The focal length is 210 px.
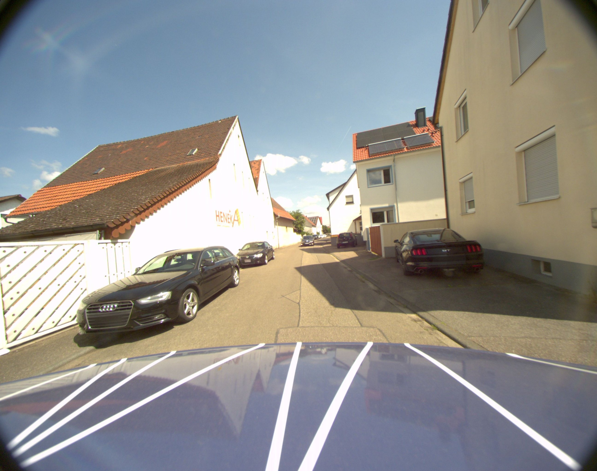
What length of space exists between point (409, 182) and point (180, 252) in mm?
14258

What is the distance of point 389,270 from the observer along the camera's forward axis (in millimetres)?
7889

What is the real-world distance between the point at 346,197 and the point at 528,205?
23.4 metres

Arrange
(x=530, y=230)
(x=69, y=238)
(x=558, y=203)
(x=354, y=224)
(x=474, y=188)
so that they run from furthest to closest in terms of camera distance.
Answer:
1. (x=354, y=224)
2. (x=474, y=188)
3. (x=69, y=238)
4. (x=530, y=230)
5. (x=558, y=203)

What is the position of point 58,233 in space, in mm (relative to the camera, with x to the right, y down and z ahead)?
(-6014, -107, 5228)

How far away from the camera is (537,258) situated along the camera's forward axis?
4.63 metres

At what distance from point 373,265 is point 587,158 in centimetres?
655

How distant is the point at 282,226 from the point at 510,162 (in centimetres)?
2891

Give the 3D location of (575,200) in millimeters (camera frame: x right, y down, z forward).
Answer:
(4827, -649, 3676)

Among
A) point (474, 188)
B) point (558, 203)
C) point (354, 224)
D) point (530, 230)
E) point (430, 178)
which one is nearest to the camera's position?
point (558, 203)

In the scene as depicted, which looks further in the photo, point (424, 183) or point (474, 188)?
point (424, 183)

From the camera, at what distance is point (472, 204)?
806 centimetres

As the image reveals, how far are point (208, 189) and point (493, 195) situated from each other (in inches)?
434

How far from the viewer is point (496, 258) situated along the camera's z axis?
6208 millimetres

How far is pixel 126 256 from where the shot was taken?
5556 mm

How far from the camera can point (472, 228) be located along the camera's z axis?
749 centimetres

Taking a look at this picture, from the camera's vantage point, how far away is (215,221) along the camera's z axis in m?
10.6

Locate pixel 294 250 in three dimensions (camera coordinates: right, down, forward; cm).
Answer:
(-58, 138, 2289)

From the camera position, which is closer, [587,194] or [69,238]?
[587,194]

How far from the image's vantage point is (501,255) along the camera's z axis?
593 centimetres

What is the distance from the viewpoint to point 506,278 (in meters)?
5.45

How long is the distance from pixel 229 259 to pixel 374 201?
11696 millimetres

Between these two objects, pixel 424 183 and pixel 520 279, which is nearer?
pixel 520 279
